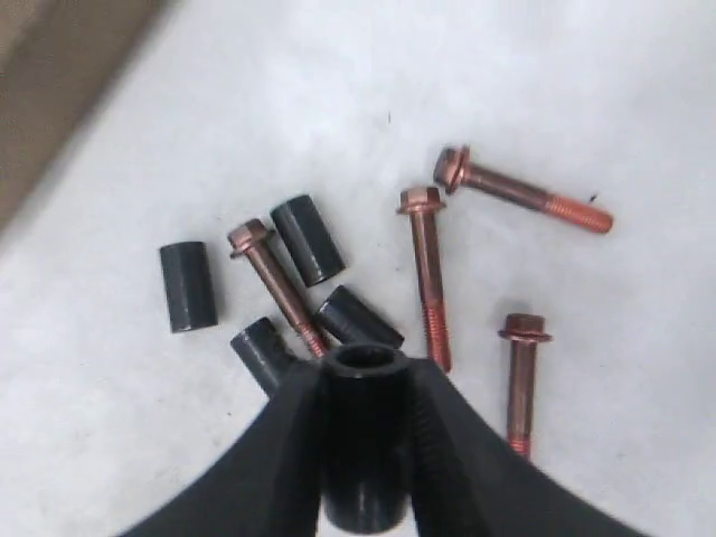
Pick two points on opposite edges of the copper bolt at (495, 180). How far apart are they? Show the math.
True size: about 5.4 cm
Endpoints: (437, 165), (588, 204)
Size in the image = sqrt((588 - 437)^2 + (204 - 165)^2) = 156 px
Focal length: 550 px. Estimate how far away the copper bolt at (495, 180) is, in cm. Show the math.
Depth = focal length * true size / size in the image = 550 * 5.4 / 156 = 19.0 cm
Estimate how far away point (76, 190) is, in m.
0.19
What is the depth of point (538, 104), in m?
0.19
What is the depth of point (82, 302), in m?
0.19
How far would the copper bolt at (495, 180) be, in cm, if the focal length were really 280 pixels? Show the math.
Depth = focal length * true size / size in the image = 280 * 5.4 / 156 = 9.7 cm
